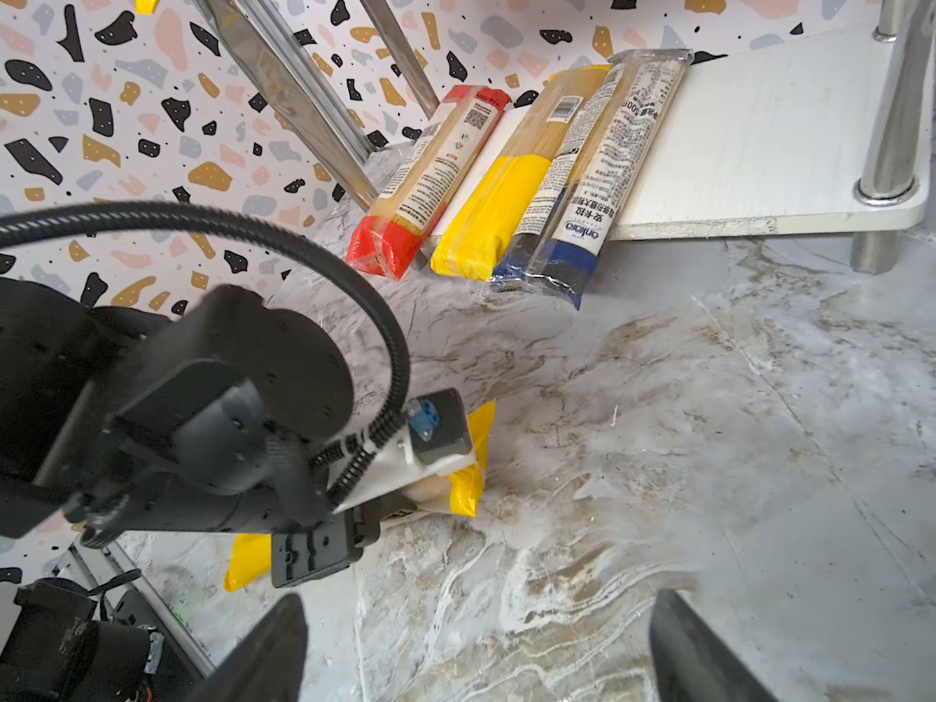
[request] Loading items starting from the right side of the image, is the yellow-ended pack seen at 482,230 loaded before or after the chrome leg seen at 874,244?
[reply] after
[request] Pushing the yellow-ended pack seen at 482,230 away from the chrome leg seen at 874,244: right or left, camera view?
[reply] left
